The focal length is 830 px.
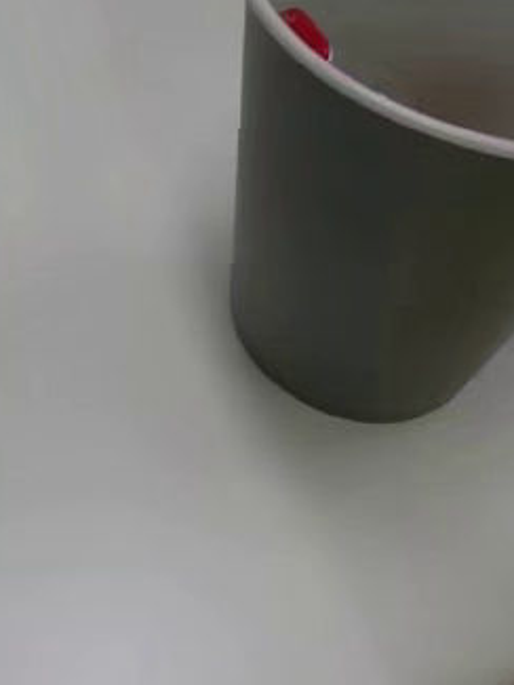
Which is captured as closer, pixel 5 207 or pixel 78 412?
pixel 78 412

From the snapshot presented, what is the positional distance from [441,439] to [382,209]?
0.656ft

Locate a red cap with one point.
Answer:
(302, 32)

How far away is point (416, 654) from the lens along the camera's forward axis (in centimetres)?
40.4

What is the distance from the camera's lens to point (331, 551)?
427 mm

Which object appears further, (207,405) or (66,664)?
(207,405)

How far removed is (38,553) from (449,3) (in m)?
0.35

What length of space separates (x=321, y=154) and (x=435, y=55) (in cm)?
18.7

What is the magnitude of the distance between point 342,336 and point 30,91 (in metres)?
0.32

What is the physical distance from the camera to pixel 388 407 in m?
0.45

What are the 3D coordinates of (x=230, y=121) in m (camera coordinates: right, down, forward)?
(-0.019, -0.161, 0.591)

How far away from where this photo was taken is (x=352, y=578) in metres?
0.42

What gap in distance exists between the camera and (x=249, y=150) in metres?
0.36

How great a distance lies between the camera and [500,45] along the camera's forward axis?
435mm

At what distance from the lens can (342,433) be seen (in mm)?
465

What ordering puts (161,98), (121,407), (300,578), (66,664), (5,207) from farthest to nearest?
(161,98) → (5,207) → (121,407) → (300,578) → (66,664)

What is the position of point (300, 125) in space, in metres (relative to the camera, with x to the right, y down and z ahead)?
(0.016, -0.081, 0.304)

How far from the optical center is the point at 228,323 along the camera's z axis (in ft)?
1.62
